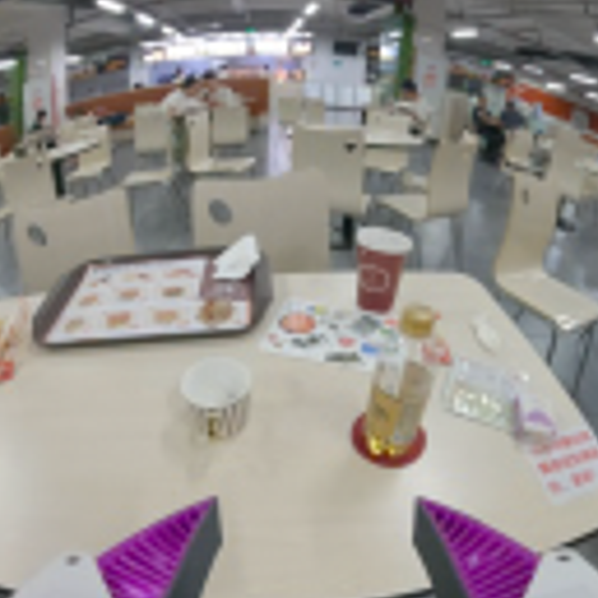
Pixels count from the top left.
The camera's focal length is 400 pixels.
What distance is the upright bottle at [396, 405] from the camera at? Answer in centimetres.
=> 37.3 centimetres
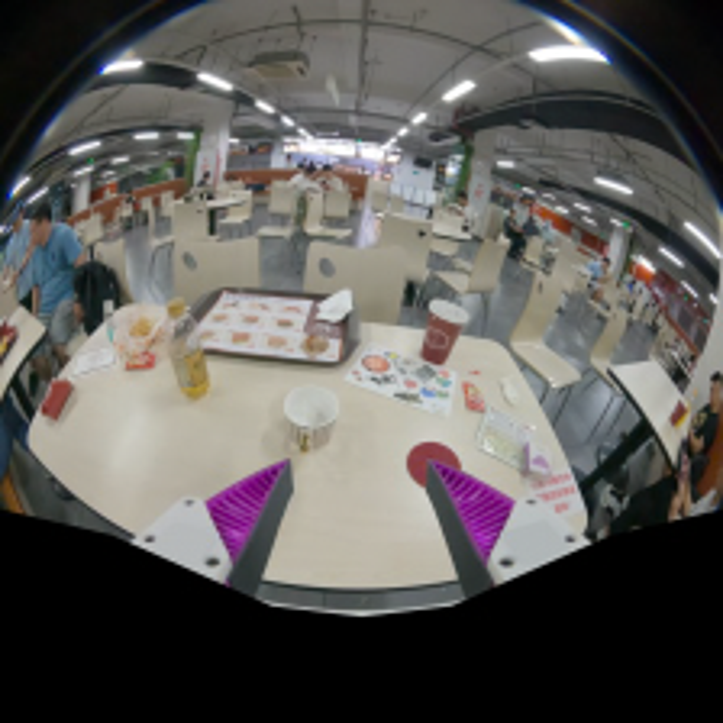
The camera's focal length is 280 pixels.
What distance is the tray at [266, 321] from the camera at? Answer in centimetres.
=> 65.6 centimetres
